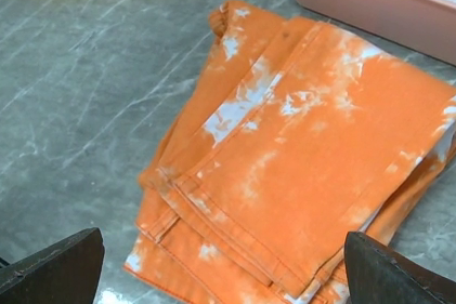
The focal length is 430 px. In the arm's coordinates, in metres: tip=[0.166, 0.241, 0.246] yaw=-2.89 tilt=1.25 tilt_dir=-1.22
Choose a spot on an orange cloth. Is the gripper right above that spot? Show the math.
Orange cloth: pixel (310, 137)
Spot straight below the gripper: (300, 300)
Error right in the image ≈ 0.014 m
Error up in the image ≈ 0.142 m
Image right, in the arm's axes = (cos(yaw), sin(yaw)) = (cos(-2.89), sin(-2.89)) = (-0.969, -0.249)
Image up, in the arm's axes = (-sin(yaw), cos(yaw)) = (0.249, -0.969)
Move = error right · image right + error up · image up = 0.014 · (-0.969, -0.249) + 0.142 · (0.249, -0.969) = (0.022, -0.141) m
Goal = tip + move = (0.166, 0.241) + (0.022, -0.141) = (0.188, 0.100) m
Distance to move = √(0.022² + (-0.141)²) = 0.143 m
Lined up (within 0.02 m)? 0.143 ≥ 0.02, so no
